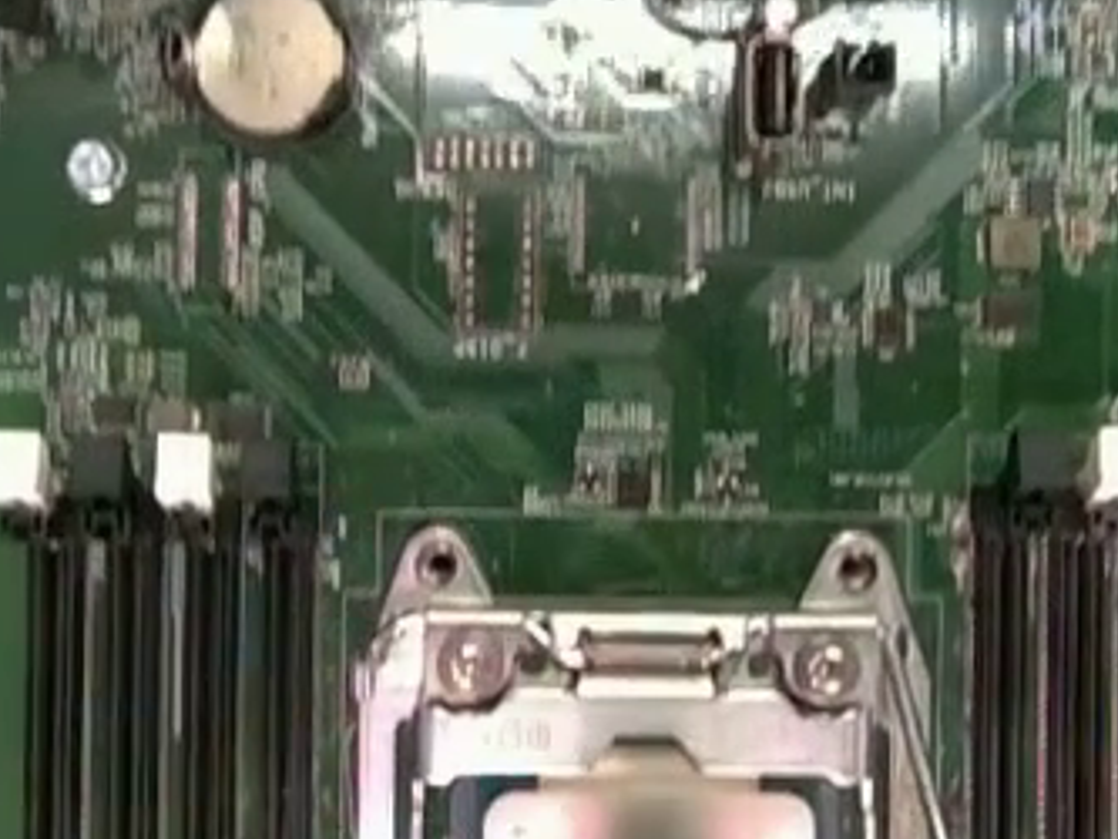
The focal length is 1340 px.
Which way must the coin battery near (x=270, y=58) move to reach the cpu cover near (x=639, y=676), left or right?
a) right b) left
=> a
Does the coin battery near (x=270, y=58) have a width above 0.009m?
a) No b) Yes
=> b
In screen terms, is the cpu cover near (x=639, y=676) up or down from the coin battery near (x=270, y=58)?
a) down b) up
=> a
